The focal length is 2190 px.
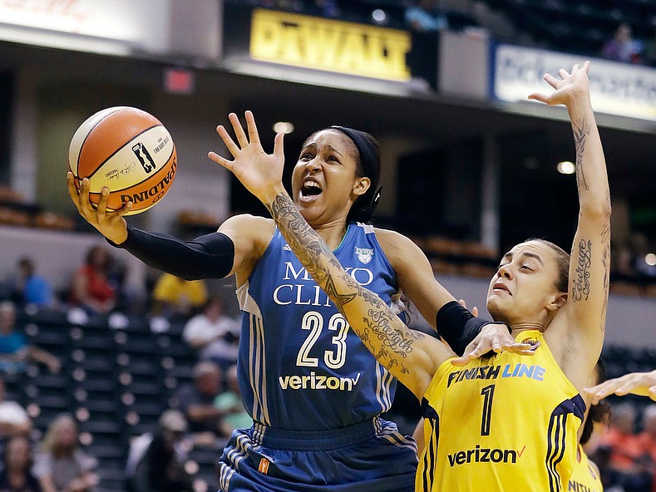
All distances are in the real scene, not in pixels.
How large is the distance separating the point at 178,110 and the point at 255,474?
2375 centimetres

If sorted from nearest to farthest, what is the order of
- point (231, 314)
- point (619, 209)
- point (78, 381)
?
1. point (78, 381)
2. point (231, 314)
3. point (619, 209)

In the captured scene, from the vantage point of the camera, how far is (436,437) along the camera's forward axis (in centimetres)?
668

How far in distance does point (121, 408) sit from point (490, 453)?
14818 mm

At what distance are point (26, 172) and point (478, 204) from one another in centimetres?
977

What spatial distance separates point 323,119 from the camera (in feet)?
113

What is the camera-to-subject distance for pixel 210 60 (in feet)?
92.3

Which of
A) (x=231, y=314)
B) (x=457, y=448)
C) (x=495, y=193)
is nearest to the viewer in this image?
(x=457, y=448)

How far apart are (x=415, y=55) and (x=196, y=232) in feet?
13.7

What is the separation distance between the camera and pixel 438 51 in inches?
1219

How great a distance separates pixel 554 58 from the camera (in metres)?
32.4

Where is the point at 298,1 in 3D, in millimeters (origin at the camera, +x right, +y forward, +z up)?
(-415, 31172, 3492)

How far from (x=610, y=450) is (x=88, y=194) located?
13.5 m

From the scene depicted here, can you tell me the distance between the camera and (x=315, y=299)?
298 inches

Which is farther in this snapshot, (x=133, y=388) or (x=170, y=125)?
(x=170, y=125)

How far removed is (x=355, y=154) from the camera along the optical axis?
8070 millimetres

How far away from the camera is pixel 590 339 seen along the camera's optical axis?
21.6ft

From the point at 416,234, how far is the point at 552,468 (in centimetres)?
2779

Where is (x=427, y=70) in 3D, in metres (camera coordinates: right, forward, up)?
(1.41, 30.94, 2.49)

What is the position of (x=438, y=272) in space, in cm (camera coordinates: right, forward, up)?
(161, 3191, -38)

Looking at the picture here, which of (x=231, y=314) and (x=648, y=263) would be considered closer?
(x=231, y=314)

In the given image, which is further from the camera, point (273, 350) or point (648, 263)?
point (648, 263)

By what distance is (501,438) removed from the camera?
20.8 feet
